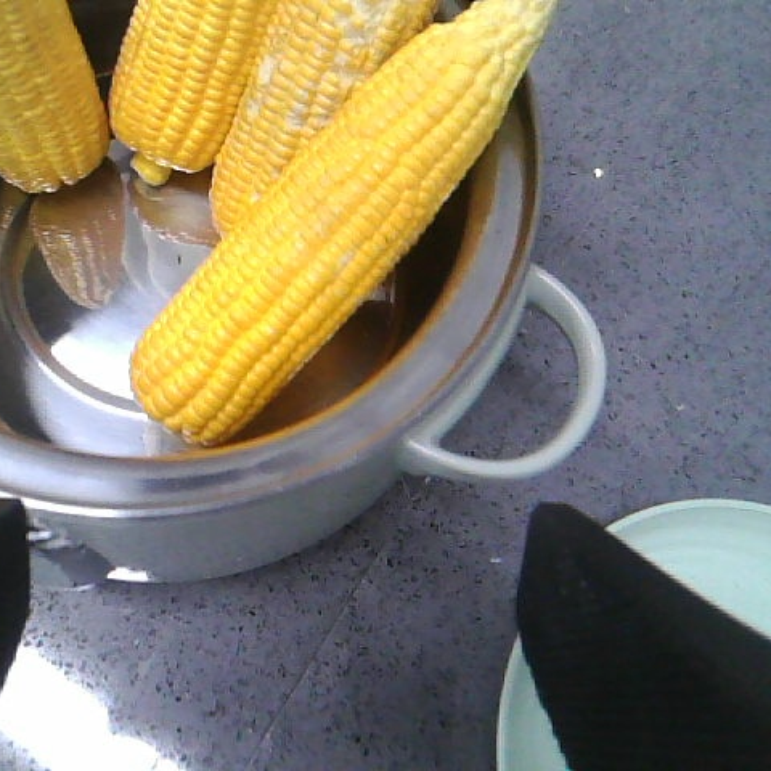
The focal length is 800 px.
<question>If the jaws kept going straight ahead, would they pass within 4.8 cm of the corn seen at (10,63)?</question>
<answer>no</answer>
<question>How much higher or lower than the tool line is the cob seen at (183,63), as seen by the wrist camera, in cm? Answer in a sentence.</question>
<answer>Jog 6.7 cm up.</answer>
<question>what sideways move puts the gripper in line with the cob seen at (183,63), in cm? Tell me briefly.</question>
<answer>Estimate: 3.2 cm left.</answer>
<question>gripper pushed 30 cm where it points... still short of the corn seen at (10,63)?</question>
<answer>no</answer>
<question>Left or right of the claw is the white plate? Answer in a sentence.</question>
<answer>It's right for the white plate.</answer>
